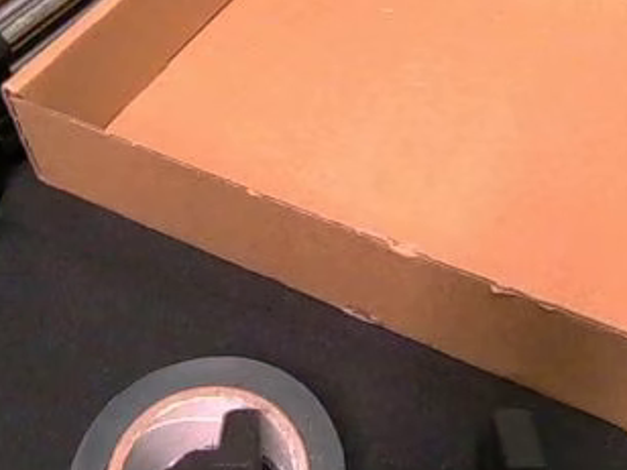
Compute the depth of the spot at <438, 7> in camera coordinates.
A) 0.220 m
B) 0.151 m
C) 0.321 m
Answer: C)
Is the spot at <593, 55> less than 0.4 m out from the lens?
A) No
B) Yes
Answer: B)
Need depth of the spot at <237, 86> from the camera.
A) 0.292 m
B) 0.628 m
Answer: A)
